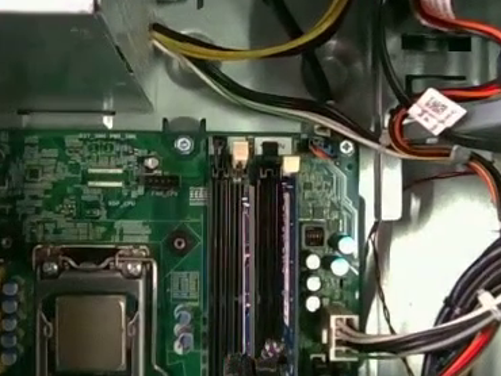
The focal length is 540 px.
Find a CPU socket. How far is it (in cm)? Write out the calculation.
Pixel: (94, 329)
Edge pixels: (37, 323), (149, 323)
Size in the image = 149 - 37 = 112 px
Physical size ≈ 4.7 cm
Distance = focal length * physical size / size in the image = 540 * 4.7 / 112 = 22.7 cm
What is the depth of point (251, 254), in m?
0.23
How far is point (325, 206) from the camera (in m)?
0.24
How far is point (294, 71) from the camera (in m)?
0.25
